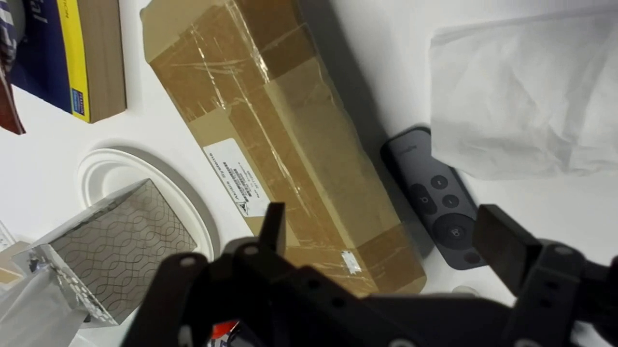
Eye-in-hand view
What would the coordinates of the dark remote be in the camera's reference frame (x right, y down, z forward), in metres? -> [0.117, 0.032, 0.302]
